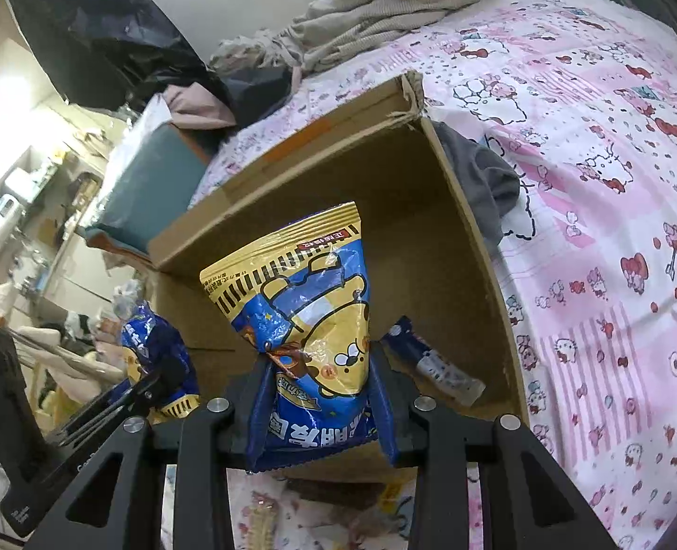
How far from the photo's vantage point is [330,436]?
0.097m

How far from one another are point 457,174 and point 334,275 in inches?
7.32

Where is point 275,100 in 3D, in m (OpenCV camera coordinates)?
(-0.177, -0.514, 0.728)

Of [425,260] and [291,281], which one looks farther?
[425,260]

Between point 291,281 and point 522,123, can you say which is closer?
point 291,281

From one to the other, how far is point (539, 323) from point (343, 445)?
17.4 centimetres

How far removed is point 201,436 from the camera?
0.060m

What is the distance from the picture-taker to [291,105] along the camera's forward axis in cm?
67.6

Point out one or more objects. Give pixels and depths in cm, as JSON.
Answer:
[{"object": "box", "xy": [451, 226], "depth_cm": 22.0}, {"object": "dark grey cloth", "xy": [483, 175], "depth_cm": 22.1}]

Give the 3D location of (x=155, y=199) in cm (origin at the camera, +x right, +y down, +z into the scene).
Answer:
(-41.5, -17.6, 55.4)

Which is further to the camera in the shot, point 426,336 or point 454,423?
point 426,336

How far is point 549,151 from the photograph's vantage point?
8.35 inches

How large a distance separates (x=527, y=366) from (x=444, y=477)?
17.2 cm

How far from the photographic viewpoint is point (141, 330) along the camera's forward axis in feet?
0.538

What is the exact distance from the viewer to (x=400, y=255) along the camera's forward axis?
0.238 m

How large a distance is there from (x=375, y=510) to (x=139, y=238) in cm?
59.3

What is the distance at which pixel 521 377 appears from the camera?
100 millimetres

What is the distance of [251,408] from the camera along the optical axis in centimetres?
7.6
